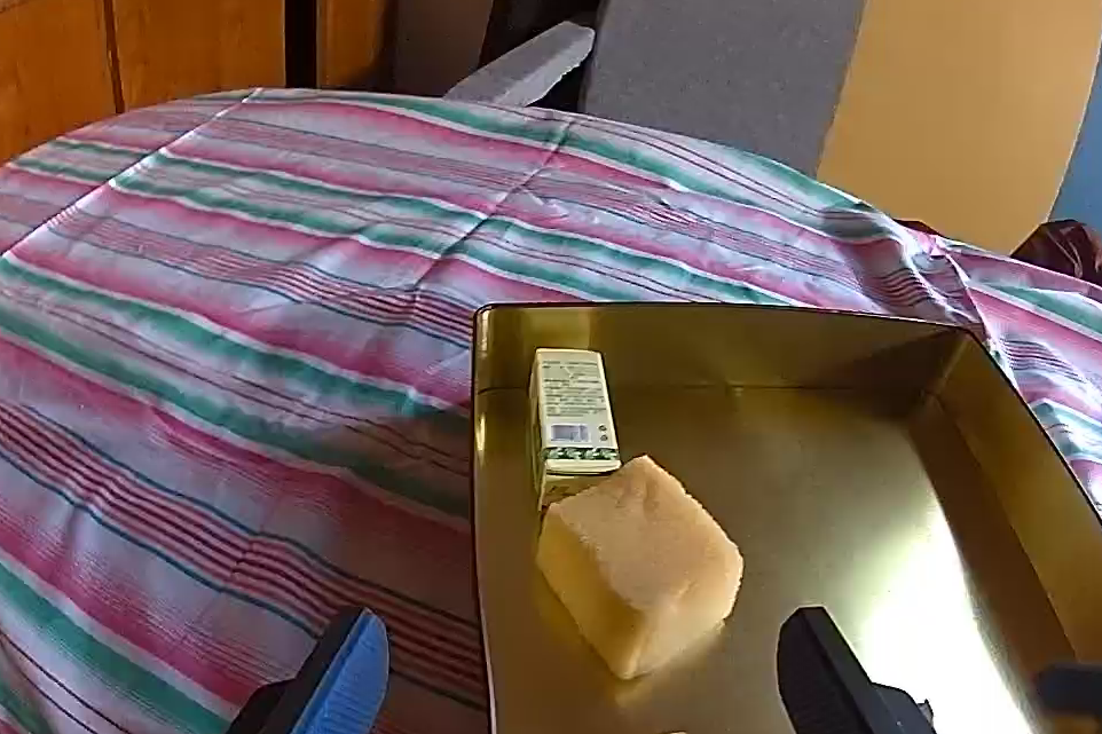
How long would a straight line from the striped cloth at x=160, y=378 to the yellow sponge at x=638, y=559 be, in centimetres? 26.0 cm
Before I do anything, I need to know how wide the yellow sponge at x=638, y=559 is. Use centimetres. 6.2 cm
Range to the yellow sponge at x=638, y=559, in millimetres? 239 mm
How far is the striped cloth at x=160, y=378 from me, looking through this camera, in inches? 12.5 in
